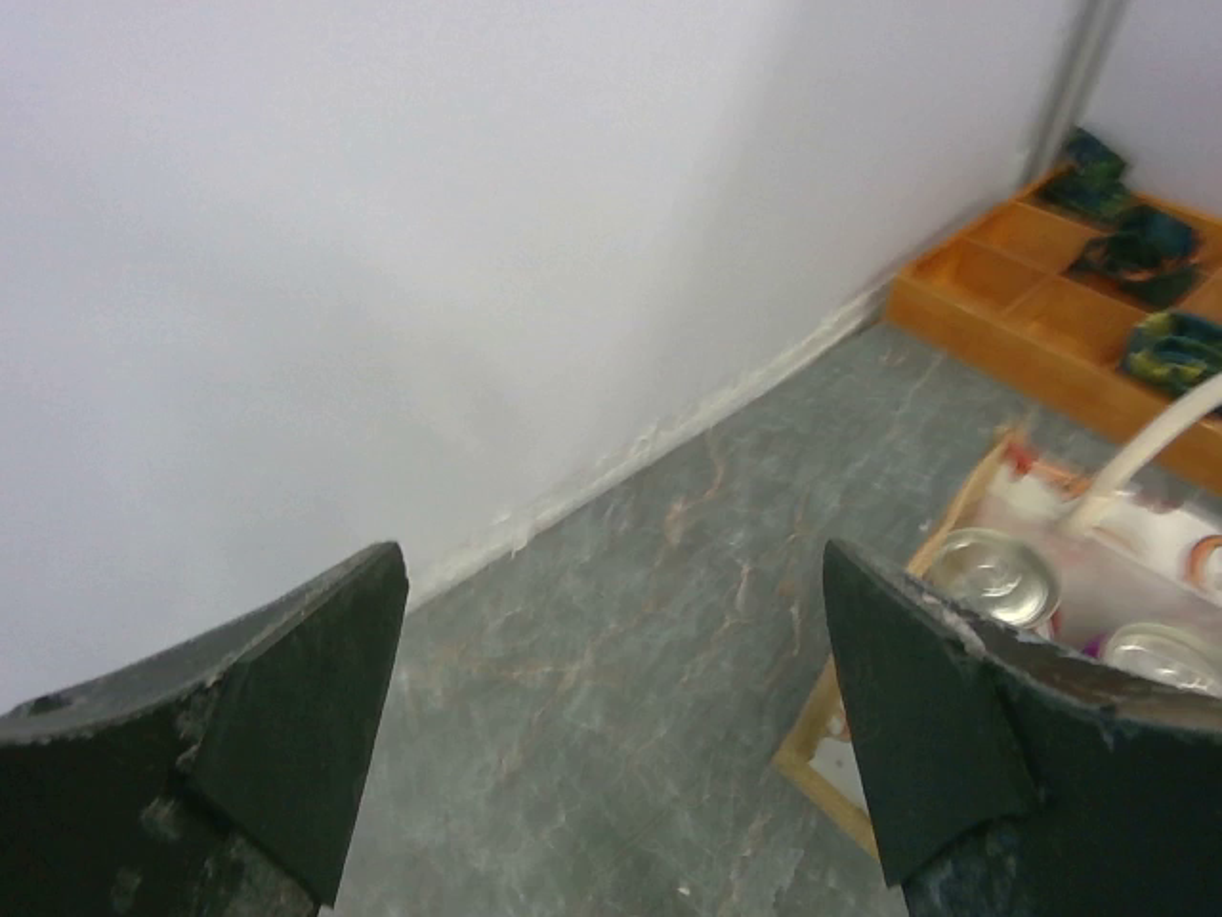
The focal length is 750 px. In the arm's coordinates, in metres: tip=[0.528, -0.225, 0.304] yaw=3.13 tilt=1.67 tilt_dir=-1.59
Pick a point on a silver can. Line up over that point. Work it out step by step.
Silver can: at (990, 572)
Going straight down, the gripper lands: below the image
Offset right in the image ≈ 0.151 m
Offset up in the image ≈ 0.102 m
Image right, in the arm's axes = (cos(yaw), sin(yaw)) = (cos(3.13), sin(3.13)) = (-1.000, 0.012)
Image up, in the arm's axes = (-sin(yaw), cos(yaw)) = (-0.012, -1.000)
Move = offset right × image right + offset up × image up = 0.151 × (-1.000, 0.012) + 0.102 × (-0.012, -1.000) = (-0.152, -0.100) m
Target = tip + move = (0.528, -0.225) + (-0.152, -0.100) = (0.376, -0.325) m
Distance to move = √((-0.152)² + (-0.100)²) = 0.182 m
Lined up to begin with (within 0.02 m)? 0.182 ≥ 0.02, so no
